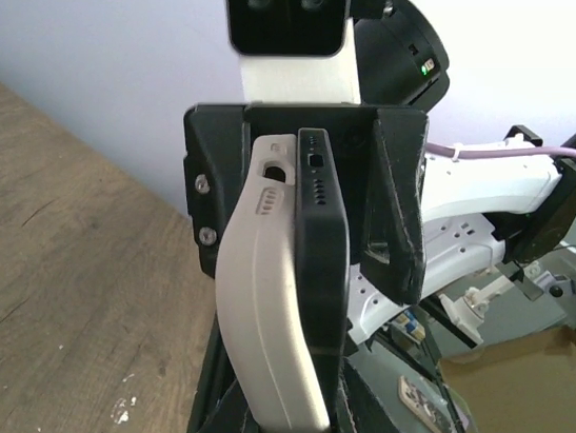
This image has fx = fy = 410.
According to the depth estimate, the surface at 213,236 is 16.1 cm from the camera.
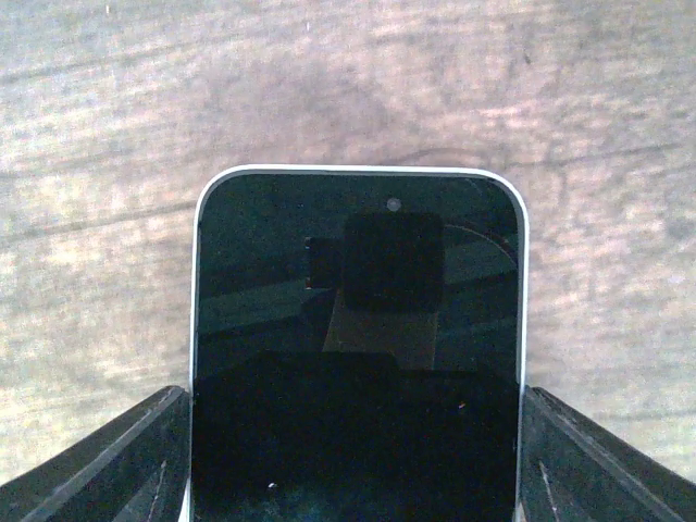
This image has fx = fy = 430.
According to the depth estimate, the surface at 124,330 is 10.2 cm from the camera.
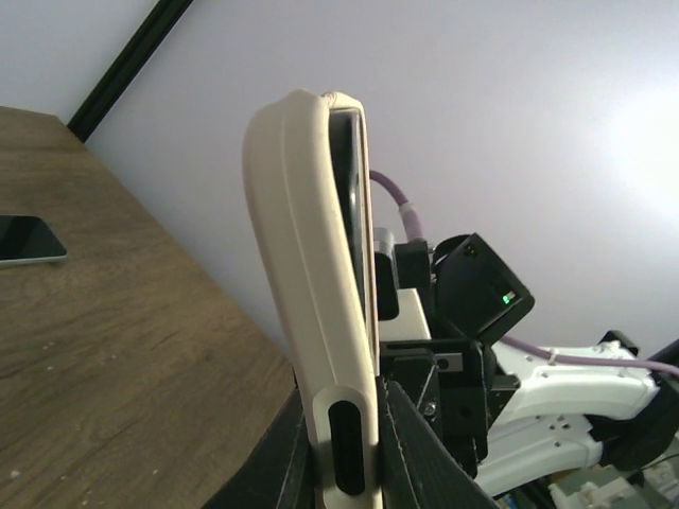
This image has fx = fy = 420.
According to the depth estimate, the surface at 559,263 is 69.9 cm from the camera.
